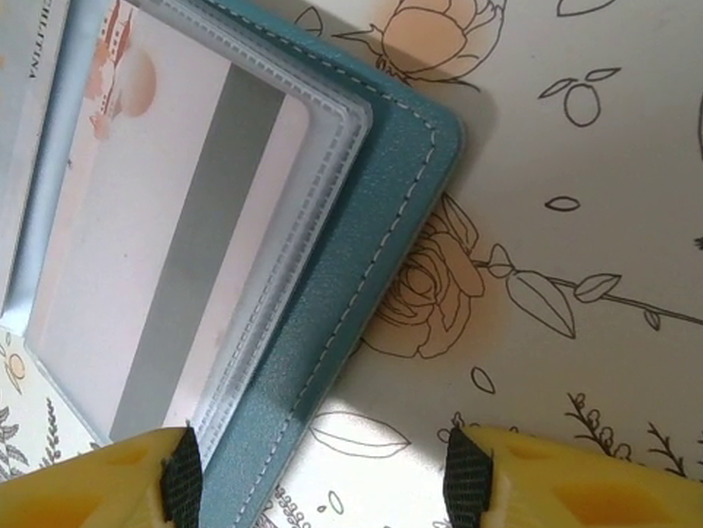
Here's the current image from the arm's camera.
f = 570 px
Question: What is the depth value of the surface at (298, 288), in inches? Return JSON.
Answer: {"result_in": 3.8}

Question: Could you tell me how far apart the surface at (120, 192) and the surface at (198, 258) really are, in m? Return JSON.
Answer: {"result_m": 0.024}

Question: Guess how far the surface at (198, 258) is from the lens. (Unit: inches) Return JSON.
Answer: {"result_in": 4.0}

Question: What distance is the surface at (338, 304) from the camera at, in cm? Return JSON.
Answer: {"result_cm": 9.5}

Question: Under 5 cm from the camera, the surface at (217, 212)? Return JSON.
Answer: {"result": false}

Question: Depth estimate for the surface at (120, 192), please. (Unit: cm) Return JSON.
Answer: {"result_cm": 11.0}

